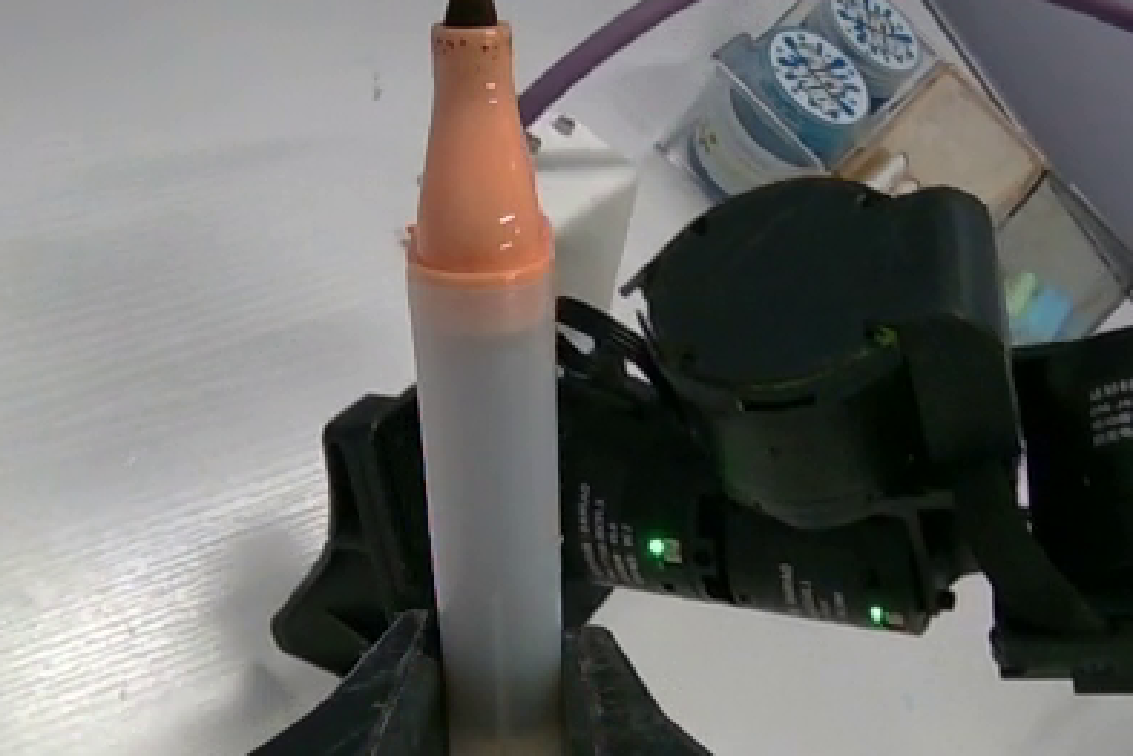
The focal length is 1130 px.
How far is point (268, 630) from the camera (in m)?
0.393
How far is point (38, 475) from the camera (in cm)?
38.1
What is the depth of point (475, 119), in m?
0.101
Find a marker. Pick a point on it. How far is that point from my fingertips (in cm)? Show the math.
Where the fingertips would meet: at (507, 642), depth ≈ 14.9 cm
Marker: at (481, 260), depth ≈ 10.4 cm
Forward = object depth - fingertip depth = 10.4 - 14.9 = -4.5 cm
Right of the fingertips ≈ -0.1 cm
Down from the fingertips ≈ -4.0 cm
Straight-line distance = sqrt(forward^2 + right^2 + down^2) = sqrt((-4.5)^2 + (-0.1)^2 + (-4.0)^2) = 6.0 cm
